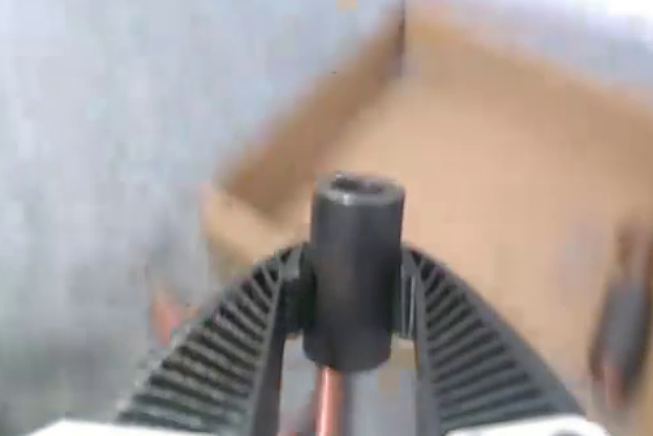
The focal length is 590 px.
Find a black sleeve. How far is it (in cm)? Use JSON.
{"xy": [355, 264], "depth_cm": 11.4}
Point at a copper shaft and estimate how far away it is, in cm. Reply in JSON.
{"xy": [333, 401], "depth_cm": 19.4}
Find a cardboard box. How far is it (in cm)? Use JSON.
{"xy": [508, 154], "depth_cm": 28.3}
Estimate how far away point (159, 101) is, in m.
0.291
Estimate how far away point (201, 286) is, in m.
0.230
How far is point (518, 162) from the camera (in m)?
0.280
